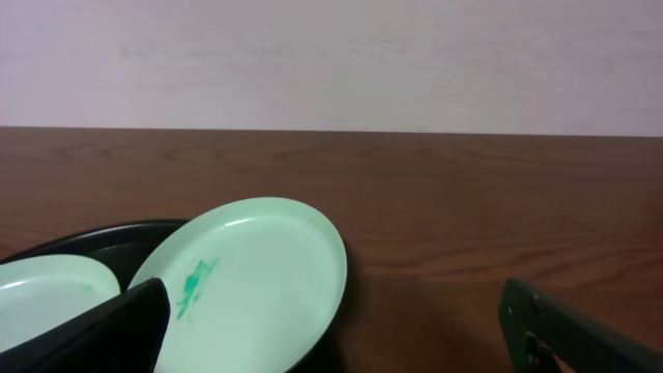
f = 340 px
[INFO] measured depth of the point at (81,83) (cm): 60.5
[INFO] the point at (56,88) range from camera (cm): 61.7
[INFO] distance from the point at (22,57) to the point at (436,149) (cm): 74.0
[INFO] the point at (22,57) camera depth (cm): 59.4
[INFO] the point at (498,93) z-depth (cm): 54.2
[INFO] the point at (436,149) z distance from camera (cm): 53.4
